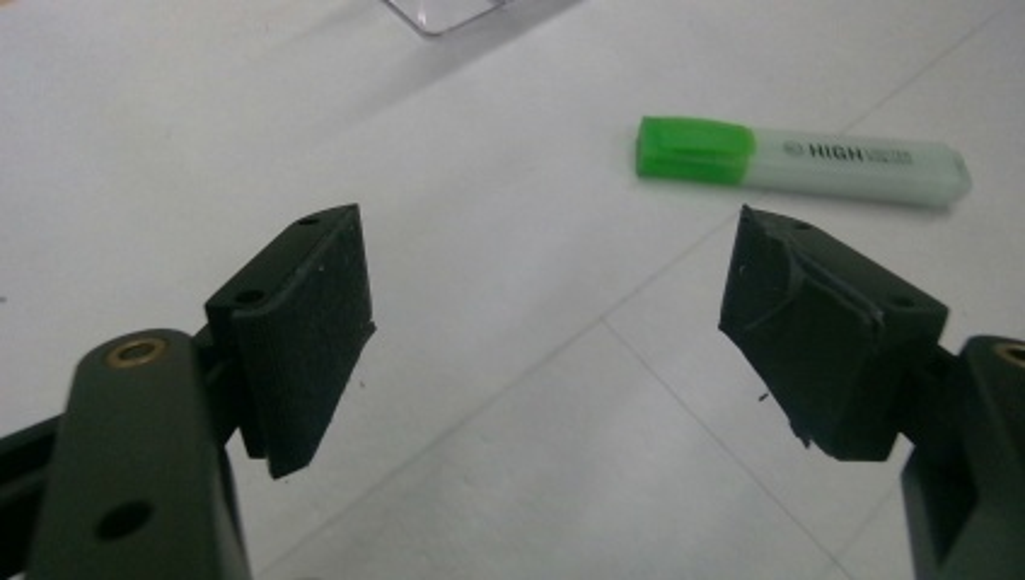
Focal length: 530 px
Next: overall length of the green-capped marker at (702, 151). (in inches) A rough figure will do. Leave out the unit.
5
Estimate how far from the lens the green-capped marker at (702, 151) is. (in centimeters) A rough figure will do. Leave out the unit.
19
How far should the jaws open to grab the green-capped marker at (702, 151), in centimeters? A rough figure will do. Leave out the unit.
2
